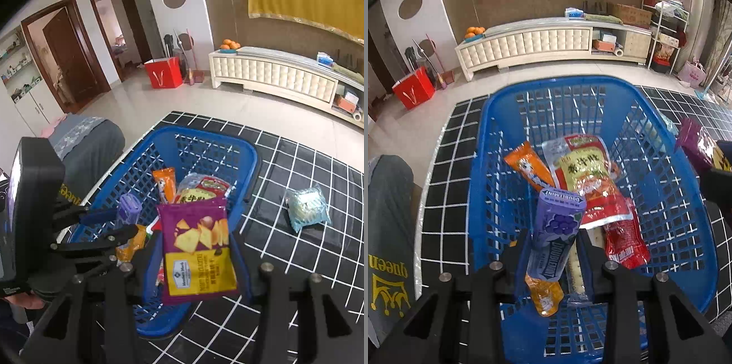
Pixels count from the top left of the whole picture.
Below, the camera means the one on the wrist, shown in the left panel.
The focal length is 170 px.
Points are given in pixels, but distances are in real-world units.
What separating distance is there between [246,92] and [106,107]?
5.573ft

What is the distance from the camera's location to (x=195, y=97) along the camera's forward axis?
1483mm

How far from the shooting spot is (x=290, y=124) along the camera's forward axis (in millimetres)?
1010

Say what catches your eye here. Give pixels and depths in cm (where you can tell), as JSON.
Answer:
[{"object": "checked mat", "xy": [350, 252]}, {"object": "pale blue striped snack bag", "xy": [306, 209], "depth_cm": 22.8}, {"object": "purple chip bag", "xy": [198, 249], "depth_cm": 11.1}, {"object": "blue plastic lattice basket", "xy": [247, 157], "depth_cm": 21.5}]

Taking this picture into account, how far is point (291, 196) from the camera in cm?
25.7

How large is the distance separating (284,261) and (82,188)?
0.712 m

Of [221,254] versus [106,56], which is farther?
[106,56]

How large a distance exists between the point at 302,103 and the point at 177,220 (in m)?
1.651

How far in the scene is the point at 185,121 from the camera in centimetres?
49.6

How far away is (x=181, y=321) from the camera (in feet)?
0.368

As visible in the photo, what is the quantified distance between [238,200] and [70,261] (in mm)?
170

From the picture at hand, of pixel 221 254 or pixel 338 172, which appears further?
pixel 338 172

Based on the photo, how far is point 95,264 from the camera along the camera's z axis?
12.2 centimetres

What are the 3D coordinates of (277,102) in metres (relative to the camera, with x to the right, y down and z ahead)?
(0.799, -0.700, 1.199)

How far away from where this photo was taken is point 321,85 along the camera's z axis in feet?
2.801

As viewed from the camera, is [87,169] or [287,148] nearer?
[287,148]

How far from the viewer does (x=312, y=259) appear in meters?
0.203

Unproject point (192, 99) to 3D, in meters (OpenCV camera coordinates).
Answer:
(0.088, -0.767, 1.469)
